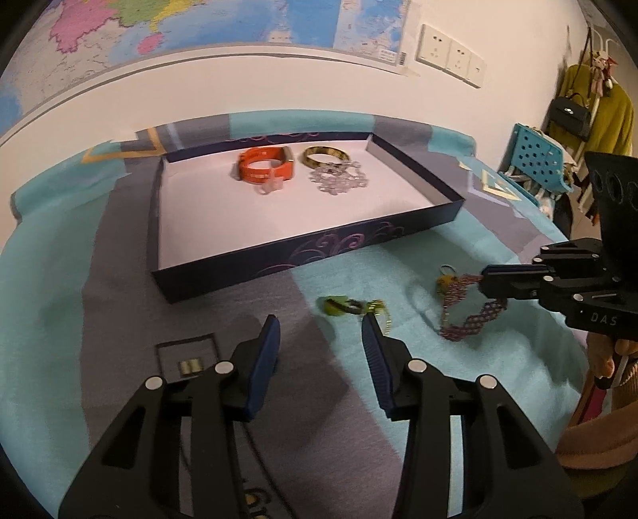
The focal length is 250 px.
Which is the closer of the two, pixel (188, 123) or pixel (359, 294)?
=> pixel (359, 294)
Which one is farther, camera-wise: the dark blue tray near (319, 254) or pixel (505, 141)?
=> pixel (505, 141)
Estimate the true distance between pixel (400, 191) and the dark blue tray near (319, 254). In meters, please. Round it. Number only.
=> 0.16
Find the depth of pixel (282, 267). In meters, please. Round it. Number only.
=> 0.17
If I'm looking through this camera, how far away is pixel (316, 242), in meters? Round it. Number only.
=> 0.17
How far does the camera sit from pixel (400, 191), in meters? Round it. Number only.
=> 0.28
What's the z-distance of pixel (320, 240) from the camera, in meters? Round it. Number only.
=> 0.17
